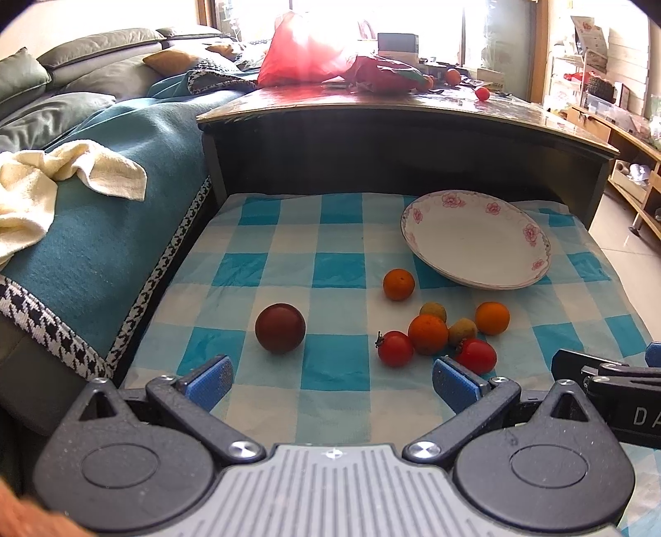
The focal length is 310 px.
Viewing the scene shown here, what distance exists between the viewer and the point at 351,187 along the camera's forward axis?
0.417 metres

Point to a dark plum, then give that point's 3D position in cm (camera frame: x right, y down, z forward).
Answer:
(280, 329), at (-4.2, 3.4, 24.2)

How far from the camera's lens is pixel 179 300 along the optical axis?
0.303 meters

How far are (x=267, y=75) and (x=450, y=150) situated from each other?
50.9 centimetres

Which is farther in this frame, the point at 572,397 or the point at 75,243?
the point at 75,243

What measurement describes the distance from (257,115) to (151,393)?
1.180 ft

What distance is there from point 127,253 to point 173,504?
0.914 ft

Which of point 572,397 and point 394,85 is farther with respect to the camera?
point 394,85

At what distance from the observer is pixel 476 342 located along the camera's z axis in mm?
229

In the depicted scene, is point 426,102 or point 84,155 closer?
point 84,155

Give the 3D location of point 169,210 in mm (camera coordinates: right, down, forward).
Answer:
(-194, -91, 321)

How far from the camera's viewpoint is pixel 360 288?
312 millimetres

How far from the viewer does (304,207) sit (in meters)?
0.406

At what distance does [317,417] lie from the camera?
0.715 feet

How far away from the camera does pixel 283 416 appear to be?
0.219m

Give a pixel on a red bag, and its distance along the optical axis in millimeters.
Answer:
(306, 50), 537 millimeters

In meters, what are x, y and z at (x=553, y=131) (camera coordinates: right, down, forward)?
(0.300, -0.212, 0.298)

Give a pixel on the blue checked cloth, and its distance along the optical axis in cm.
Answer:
(331, 384), 23.8 cm

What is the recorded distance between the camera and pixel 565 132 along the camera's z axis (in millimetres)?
297

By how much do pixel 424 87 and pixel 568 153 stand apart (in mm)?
239

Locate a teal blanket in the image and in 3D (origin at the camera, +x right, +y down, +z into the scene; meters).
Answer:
(108, 231), at (-0.207, -0.051, 0.225)
